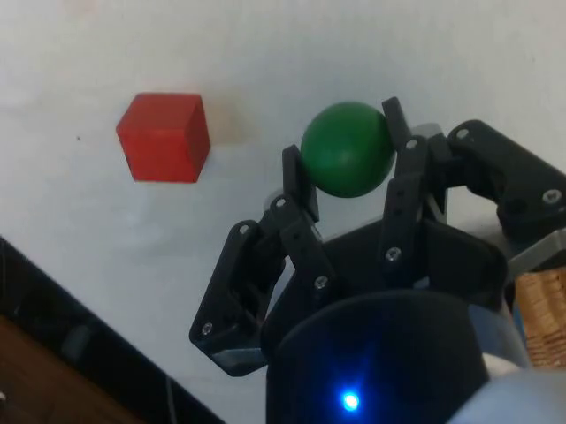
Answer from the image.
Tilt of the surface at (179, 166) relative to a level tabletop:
1 deg
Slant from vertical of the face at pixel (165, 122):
0 deg
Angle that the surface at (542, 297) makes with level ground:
1 deg
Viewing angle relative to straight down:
44 deg
